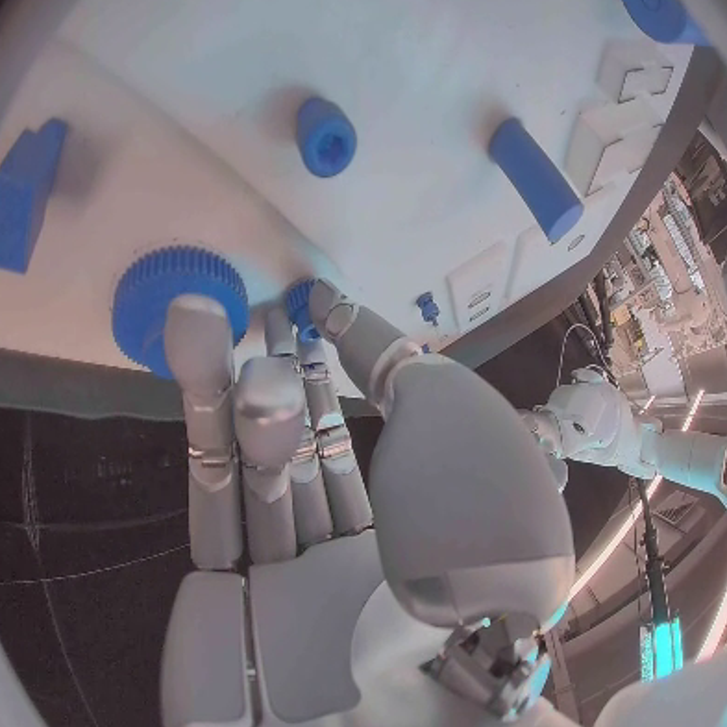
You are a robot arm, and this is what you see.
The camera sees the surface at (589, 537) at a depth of 0.855 m.
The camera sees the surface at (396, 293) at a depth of 0.169 m.
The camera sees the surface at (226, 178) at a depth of 0.067 m.
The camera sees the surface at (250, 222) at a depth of 0.085 m.
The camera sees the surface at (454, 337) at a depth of 0.322 m.
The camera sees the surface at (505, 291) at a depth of 0.243 m.
